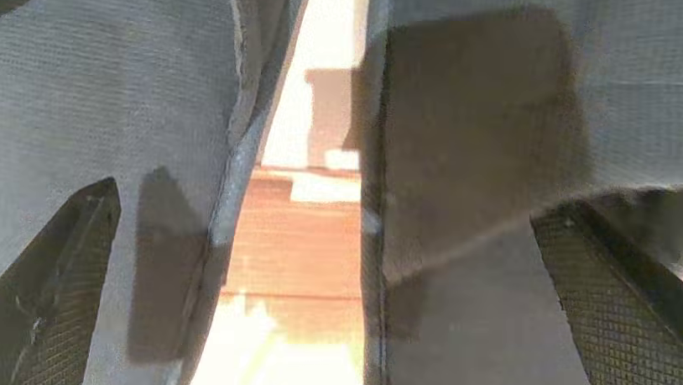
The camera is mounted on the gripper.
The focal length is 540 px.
Relative to the camera, the slippers at column 103, row 124 sits at a depth of 13.2 cm.
Relative to the camera, pixel column 319, row 357 sits at a depth of 24.8 cm.
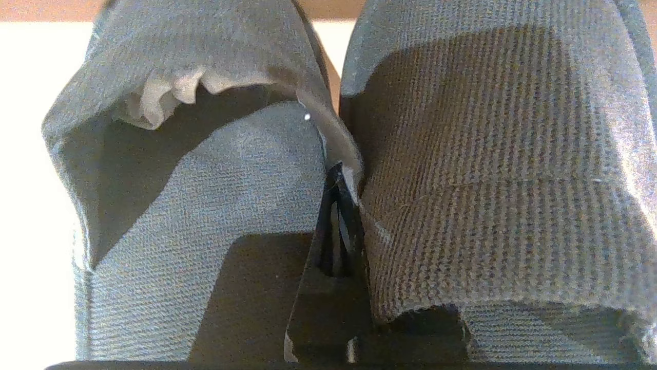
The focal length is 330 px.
Relative to the camera, pixel column 39, row 276 sits at a depth of 23.9 cm.
Relative to the camera, pixel column 72, row 23 sits at a depth of 16.7 cm.
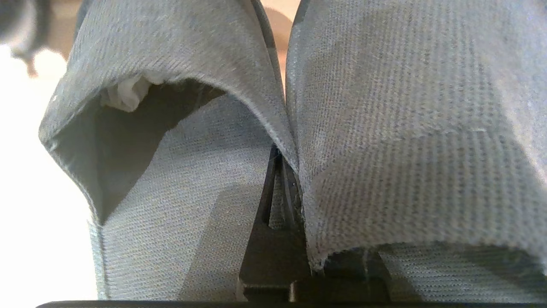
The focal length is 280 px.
Relative to the camera, pixel column 20, row 24 sits at a depth of 29.3 cm.
Relative to the camera, pixel column 57, row 69 sits at a depth of 31.3 cm.
